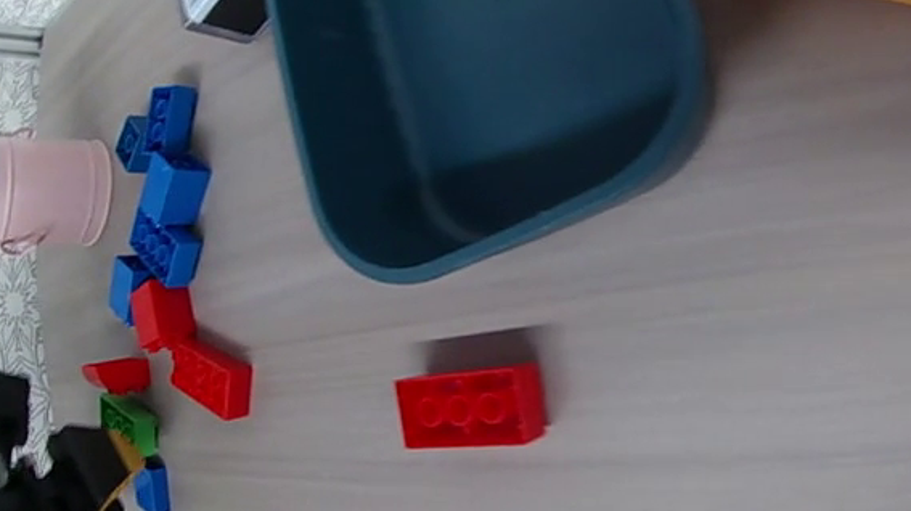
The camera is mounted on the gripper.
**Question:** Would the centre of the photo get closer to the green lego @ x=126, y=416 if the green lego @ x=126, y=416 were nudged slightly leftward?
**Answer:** No

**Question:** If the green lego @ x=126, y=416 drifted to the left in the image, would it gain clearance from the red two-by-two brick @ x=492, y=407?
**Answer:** Yes

